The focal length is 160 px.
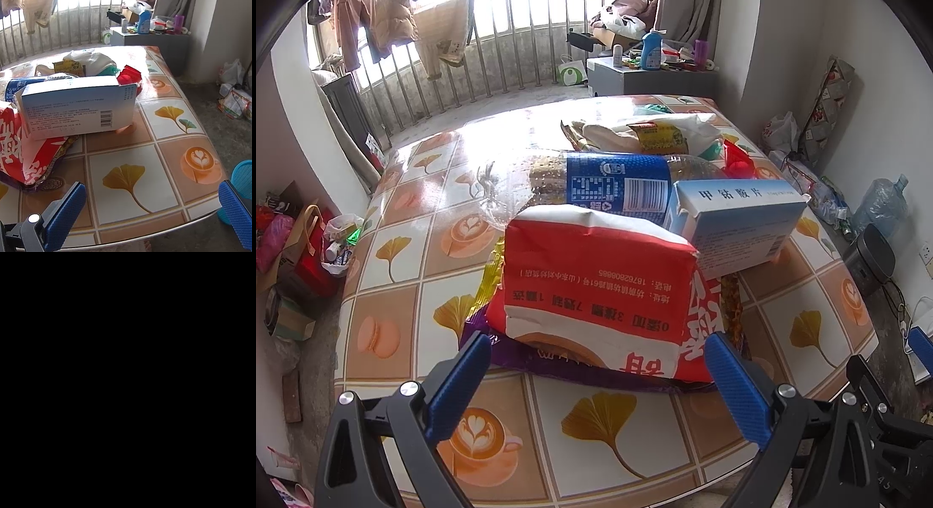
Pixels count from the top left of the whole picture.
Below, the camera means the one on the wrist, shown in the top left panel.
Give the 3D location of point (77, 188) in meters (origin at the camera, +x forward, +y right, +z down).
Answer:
(0.098, -0.033, 0.040)

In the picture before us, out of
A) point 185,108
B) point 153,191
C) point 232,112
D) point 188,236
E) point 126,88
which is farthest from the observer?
point 232,112

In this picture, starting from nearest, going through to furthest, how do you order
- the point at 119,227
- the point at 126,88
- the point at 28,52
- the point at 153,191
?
the point at 119,227 < the point at 153,191 < the point at 126,88 < the point at 28,52

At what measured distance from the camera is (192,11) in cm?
110.5

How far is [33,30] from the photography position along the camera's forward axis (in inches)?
70.37

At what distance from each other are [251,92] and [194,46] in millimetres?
698

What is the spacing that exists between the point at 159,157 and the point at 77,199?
0.392 ft

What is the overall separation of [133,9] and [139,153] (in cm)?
161.0

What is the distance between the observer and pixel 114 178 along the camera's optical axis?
0.561 ft

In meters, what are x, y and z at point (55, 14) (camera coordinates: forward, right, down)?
(1.744, -1.058, -1.567)

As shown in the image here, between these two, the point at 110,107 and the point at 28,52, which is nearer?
the point at 110,107

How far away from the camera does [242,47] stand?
110.3 centimetres

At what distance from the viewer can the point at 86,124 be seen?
199 millimetres

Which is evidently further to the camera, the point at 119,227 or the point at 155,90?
the point at 155,90

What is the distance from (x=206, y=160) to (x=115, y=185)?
0.116 meters

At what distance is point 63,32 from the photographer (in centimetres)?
198.6

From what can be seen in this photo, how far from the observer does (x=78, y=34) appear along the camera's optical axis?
2064 mm

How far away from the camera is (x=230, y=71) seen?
45.62 inches

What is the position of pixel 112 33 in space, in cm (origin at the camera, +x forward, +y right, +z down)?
(120.0, -13.9, -76.5)

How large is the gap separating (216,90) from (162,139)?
1342 millimetres

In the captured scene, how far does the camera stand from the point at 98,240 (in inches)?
4.88

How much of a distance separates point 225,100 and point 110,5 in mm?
1966

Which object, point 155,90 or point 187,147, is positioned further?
point 155,90
